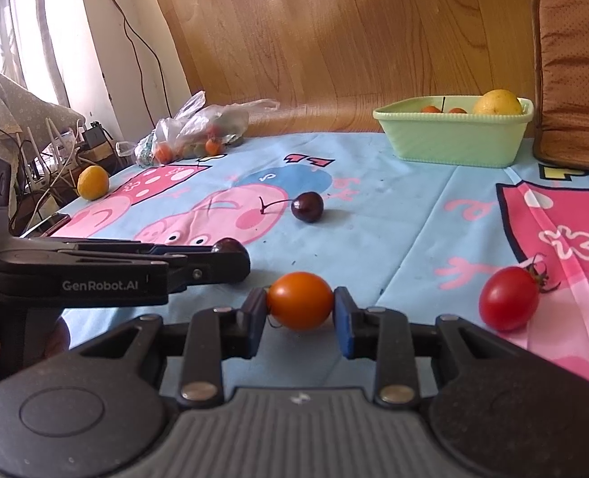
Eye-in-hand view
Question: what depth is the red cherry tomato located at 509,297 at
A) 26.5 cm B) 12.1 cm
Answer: B) 12.1 cm

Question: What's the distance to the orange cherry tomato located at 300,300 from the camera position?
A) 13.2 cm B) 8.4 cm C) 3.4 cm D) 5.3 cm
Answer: A) 13.2 cm

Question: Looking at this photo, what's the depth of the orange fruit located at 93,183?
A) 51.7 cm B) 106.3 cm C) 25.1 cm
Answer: A) 51.7 cm

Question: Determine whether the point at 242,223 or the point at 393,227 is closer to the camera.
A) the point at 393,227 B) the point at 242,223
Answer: A) the point at 393,227

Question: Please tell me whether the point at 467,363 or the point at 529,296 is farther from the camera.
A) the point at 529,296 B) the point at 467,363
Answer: A) the point at 529,296

